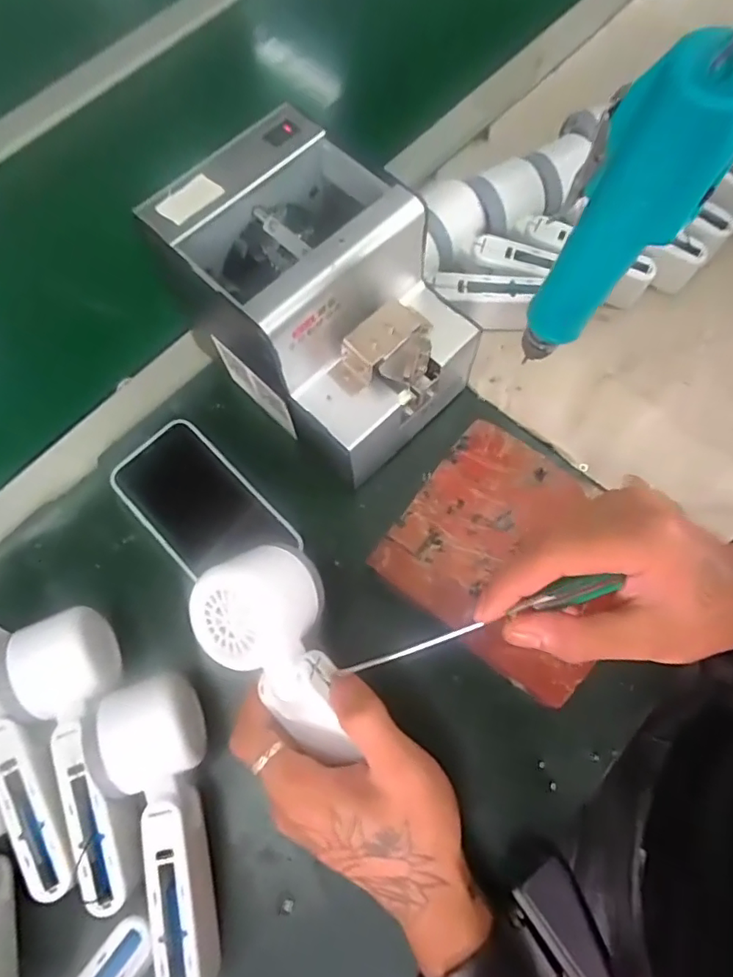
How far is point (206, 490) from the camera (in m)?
0.398
